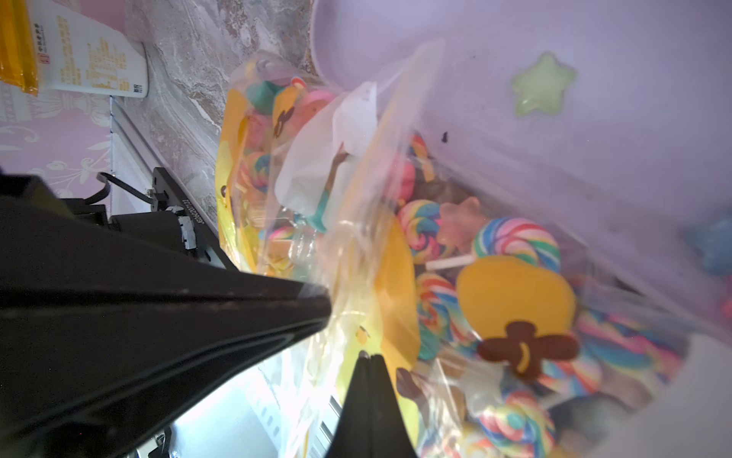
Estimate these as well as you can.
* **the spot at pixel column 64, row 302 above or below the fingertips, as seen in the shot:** Above
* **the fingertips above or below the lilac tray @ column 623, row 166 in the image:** Below
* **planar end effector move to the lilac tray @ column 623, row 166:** Right: 9.2 cm, then up: 6.4 cm
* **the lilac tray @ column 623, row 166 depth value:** 9.2 cm
